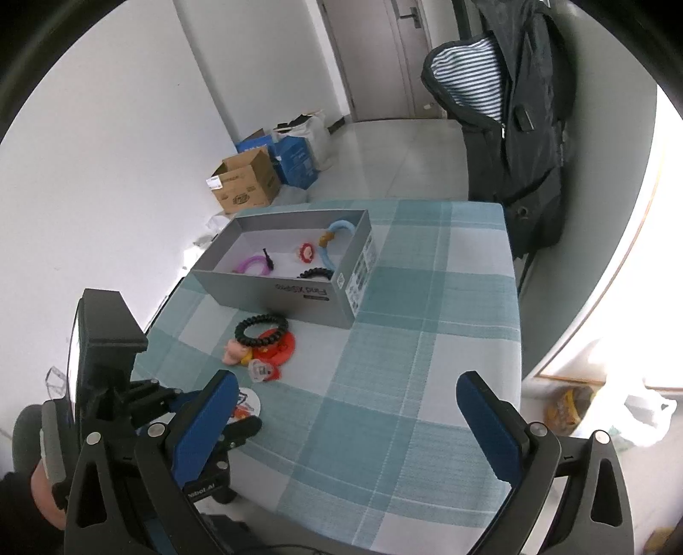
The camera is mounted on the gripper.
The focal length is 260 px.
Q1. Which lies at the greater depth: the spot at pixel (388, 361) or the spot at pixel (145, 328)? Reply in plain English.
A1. It's the spot at pixel (145, 328).

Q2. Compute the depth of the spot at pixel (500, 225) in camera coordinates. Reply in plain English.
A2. The depth is 27.1cm.

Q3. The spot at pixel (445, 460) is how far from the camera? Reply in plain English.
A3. 14.6cm, roughly.

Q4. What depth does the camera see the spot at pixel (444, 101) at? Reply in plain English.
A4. Somewhere near 26.1cm.

